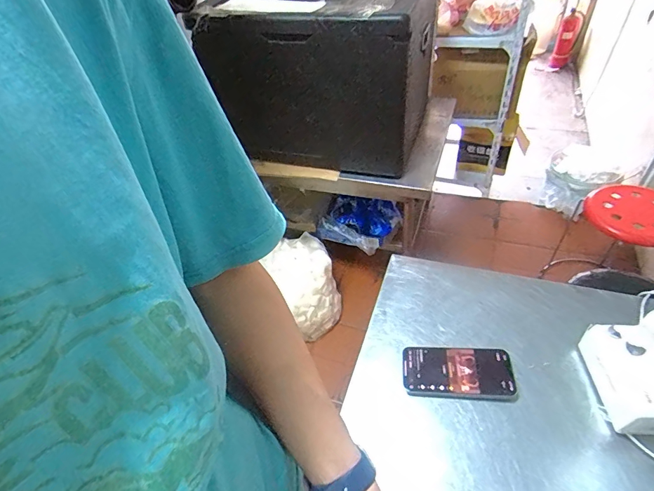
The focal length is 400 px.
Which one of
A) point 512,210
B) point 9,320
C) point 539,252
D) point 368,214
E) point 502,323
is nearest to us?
point 9,320

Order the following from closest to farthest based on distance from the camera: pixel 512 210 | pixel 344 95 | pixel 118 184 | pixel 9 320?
pixel 9 320
pixel 118 184
pixel 344 95
pixel 512 210

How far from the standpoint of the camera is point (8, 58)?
14.3cm

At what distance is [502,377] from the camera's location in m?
0.521

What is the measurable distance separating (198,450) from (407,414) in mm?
374

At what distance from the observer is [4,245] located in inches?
5.40

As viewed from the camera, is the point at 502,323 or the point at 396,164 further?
the point at 396,164

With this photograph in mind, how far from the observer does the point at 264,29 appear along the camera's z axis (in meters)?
1.151

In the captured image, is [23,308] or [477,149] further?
[477,149]

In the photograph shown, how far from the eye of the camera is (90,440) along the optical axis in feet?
0.579

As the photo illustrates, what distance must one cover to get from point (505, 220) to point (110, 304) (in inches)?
83.36

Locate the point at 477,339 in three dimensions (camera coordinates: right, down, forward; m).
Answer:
(0.219, 0.137, 0.578)

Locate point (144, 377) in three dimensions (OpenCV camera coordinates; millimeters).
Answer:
(-87, 63, 189)

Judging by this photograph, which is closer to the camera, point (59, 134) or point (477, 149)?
point (59, 134)

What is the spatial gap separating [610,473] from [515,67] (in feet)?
5.671

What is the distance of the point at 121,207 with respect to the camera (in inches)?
6.94

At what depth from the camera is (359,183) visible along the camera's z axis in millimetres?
1378

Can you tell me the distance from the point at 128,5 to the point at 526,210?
2144 mm

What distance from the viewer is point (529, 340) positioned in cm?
57.8

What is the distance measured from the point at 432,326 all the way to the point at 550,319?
174 millimetres

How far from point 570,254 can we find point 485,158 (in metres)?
0.680

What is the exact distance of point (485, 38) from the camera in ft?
5.629

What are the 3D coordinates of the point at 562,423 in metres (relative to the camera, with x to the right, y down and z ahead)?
(0.292, 0.220, 0.493)
